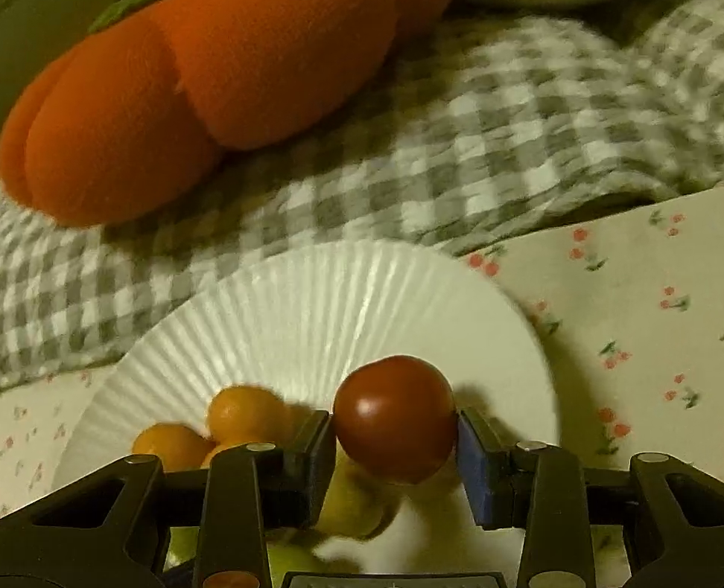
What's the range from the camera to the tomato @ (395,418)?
Looks like 0.133 m.
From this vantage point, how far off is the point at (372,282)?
The depth is 0.230 m.
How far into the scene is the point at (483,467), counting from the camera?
It's 0.101 m away.
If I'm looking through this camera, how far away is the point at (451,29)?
Depth: 0.372 m.
